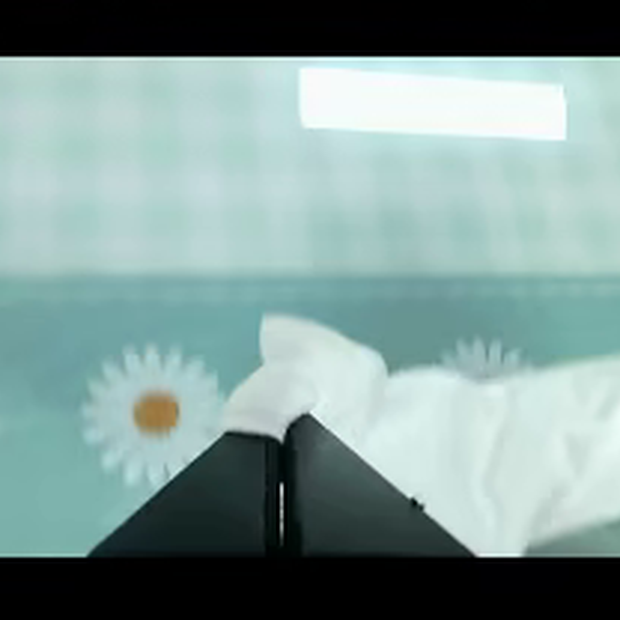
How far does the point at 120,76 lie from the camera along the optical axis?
0.70m

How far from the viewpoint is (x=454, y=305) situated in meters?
0.70

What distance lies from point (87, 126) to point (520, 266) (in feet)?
1.48

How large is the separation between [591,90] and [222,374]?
0.59m

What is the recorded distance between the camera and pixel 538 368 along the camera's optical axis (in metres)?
0.71

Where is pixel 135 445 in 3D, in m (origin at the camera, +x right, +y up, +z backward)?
(-0.138, -0.108, -0.564)

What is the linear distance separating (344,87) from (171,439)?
0.42 m

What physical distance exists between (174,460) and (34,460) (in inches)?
4.17

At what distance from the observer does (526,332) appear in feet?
2.35

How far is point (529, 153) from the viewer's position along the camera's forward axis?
808 mm

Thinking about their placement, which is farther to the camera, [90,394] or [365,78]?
[365,78]

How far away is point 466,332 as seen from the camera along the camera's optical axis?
69.7cm

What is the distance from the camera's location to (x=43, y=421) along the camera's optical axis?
1.809 ft

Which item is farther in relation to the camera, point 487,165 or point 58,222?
point 487,165

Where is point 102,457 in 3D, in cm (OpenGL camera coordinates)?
(-16.2, -11.5, -55.3)

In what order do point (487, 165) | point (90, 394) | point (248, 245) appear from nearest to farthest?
point (90, 394), point (248, 245), point (487, 165)

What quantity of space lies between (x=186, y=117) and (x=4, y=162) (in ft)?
0.58

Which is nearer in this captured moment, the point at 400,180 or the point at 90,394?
the point at 90,394

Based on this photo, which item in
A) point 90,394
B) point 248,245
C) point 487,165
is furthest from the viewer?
point 487,165

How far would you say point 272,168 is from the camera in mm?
706

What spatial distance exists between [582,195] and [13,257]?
1.959 feet

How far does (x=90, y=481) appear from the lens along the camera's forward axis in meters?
0.54

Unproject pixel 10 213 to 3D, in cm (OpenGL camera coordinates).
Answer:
(-25.8, 8.4, -61.1)
